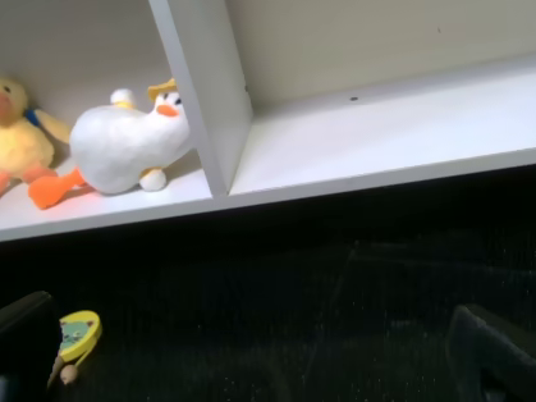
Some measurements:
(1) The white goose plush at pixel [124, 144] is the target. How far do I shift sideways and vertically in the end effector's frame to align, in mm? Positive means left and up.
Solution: (+114, -65)
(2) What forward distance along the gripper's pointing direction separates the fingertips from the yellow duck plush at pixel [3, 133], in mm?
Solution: 326
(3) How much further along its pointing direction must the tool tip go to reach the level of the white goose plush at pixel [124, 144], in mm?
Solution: 237
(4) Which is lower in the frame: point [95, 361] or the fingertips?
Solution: point [95, 361]
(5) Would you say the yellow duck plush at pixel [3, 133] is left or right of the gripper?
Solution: left
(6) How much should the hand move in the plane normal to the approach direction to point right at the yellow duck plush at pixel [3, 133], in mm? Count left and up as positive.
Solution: (+274, -94)
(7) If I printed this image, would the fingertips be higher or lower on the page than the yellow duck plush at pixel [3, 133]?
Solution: lower
